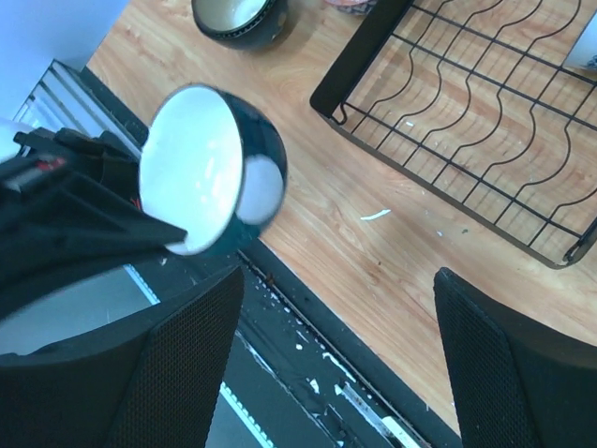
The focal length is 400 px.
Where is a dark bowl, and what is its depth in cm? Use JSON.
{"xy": [242, 23], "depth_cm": 45.8}
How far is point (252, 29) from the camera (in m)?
0.46
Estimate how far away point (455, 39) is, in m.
0.43
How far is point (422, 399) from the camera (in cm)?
39.7
